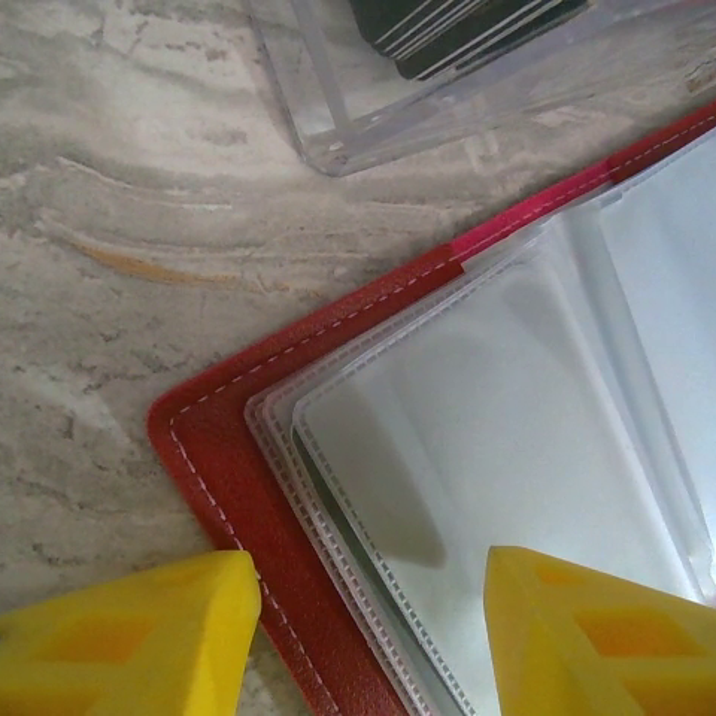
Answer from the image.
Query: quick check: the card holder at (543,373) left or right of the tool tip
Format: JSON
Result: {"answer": "right"}
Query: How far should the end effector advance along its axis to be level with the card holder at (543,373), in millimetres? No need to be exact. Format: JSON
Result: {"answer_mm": 30}
